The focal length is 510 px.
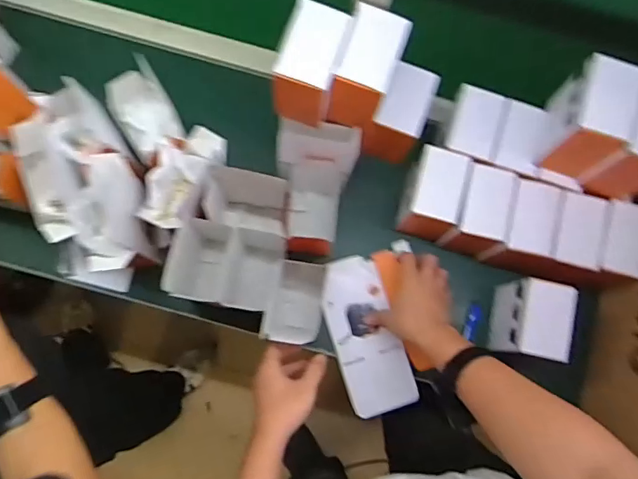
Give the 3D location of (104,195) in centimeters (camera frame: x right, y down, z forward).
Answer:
(-26.0, -5.2, 61.4)

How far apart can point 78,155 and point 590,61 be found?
62.8cm

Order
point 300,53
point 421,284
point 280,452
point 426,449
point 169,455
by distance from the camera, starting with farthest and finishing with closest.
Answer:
point 169,455 > point 426,449 > point 421,284 > point 300,53 > point 280,452

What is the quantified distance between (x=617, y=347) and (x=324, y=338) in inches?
15.35

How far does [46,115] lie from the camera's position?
668 millimetres

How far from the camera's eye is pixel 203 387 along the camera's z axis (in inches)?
55.25

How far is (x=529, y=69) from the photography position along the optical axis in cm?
71.0

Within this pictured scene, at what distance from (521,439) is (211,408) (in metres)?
1.067

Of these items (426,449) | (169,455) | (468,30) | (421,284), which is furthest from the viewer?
(169,455)

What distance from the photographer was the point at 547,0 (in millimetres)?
681

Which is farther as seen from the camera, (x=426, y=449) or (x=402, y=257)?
(x=426, y=449)

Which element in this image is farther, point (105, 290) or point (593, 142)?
point (105, 290)

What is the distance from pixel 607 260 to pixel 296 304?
0.419 m

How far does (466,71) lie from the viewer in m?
0.824

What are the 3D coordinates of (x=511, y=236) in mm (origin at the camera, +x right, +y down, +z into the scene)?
(256, -3, 678)

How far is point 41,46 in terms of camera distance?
0.844 metres

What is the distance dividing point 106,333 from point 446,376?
115.5 cm

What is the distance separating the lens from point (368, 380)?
2.383ft

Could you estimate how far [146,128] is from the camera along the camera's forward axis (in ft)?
2.134

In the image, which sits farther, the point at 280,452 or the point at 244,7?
the point at 244,7

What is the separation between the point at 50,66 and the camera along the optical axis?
2.813 feet

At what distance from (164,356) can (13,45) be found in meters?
0.932

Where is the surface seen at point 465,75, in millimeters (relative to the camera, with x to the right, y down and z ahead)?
(232, -258, 827)
